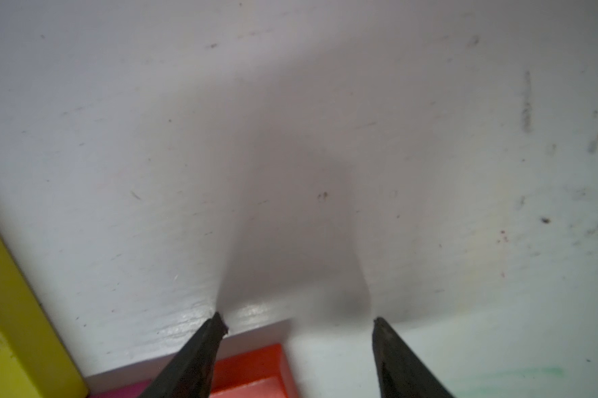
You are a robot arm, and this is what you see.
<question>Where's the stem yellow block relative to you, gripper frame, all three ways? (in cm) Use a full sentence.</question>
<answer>The move that takes the tool tip to the stem yellow block, in its own frame, is 9.8 cm to the left, 0.0 cm down and 1.5 cm back.</answer>
